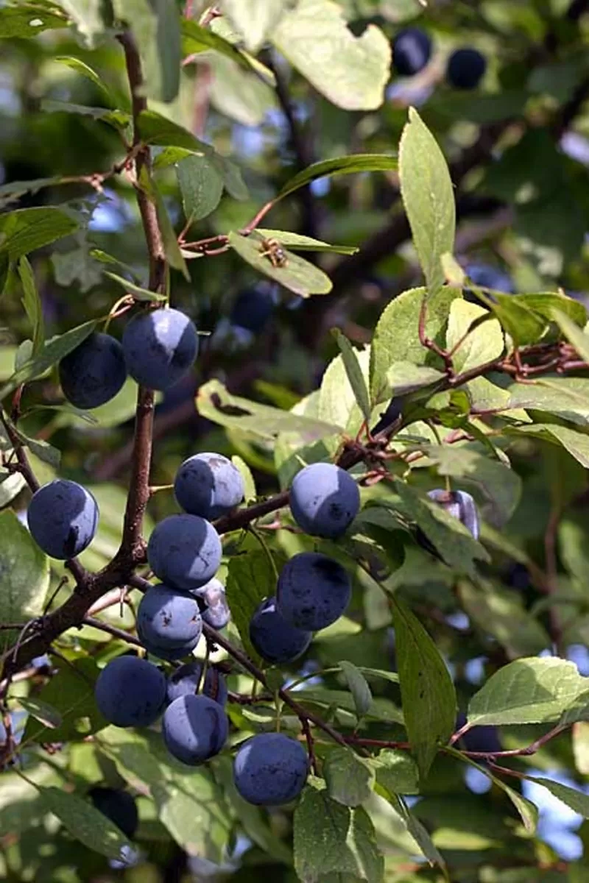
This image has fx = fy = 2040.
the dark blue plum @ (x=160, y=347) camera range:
38.9 centimetres
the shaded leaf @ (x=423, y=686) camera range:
42.5 centimetres
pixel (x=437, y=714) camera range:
42.7 centimetres
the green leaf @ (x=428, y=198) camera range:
40.3 centimetres
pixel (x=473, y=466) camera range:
38.4 centimetres
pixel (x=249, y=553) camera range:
44.8 centimetres
